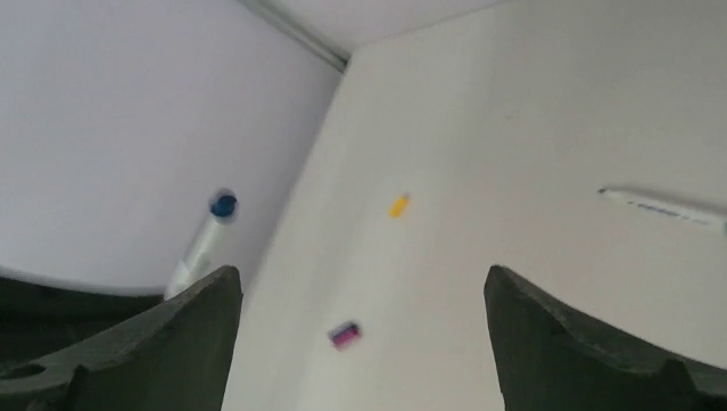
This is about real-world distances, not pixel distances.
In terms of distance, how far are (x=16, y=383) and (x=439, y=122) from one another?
620 millimetres

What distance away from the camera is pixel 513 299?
120 mm

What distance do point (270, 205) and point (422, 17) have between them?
0.44 meters

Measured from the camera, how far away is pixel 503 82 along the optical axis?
58.7cm

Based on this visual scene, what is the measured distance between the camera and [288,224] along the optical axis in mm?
872

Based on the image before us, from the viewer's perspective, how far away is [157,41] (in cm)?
81.4

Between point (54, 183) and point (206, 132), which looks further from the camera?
point (206, 132)

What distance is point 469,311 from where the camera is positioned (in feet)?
1.59

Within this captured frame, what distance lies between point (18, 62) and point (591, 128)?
0.77m

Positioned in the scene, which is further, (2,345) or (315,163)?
(315,163)

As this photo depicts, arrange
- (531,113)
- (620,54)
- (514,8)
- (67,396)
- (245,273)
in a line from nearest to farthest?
(67,396) < (620,54) < (531,113) < (514,8) < (245,273)

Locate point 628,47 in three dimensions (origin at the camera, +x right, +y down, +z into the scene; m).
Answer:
(0.254, -0.151, 0.468)

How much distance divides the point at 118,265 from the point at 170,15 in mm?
424

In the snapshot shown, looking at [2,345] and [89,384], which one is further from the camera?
[2,345]

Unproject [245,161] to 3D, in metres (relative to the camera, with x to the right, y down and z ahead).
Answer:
(-0.218, -0.081, 0.911)

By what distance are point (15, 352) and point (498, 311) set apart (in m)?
0.21

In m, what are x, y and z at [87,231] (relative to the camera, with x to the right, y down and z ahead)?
(-0.442, 0.042, 0.784)

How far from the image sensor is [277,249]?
870mm

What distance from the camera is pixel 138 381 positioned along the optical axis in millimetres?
80

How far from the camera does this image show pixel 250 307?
85.7 cm

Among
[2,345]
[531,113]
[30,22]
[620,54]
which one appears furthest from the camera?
[30,22]

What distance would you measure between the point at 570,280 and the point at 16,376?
0.41m

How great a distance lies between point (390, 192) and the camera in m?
0.67
